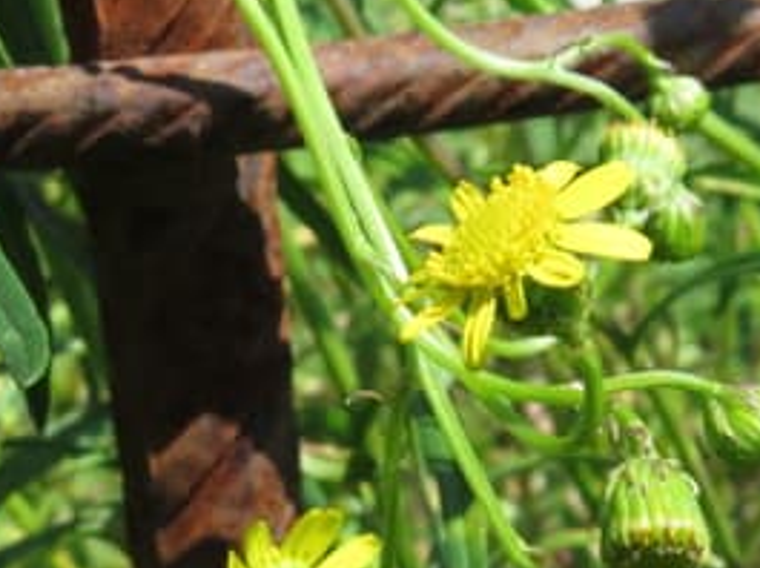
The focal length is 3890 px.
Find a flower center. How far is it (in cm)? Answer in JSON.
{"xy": [500, 233], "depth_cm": 28.7}
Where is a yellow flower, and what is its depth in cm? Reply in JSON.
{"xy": [517, 245], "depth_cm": 28.7}
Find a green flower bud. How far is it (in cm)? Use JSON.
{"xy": [652, 520], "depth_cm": 29.0}
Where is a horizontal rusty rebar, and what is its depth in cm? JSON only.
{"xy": [738, 15], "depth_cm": 33.4}
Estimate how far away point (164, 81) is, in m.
0.318
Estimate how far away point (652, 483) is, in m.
0.291
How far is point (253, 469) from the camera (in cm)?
35.3
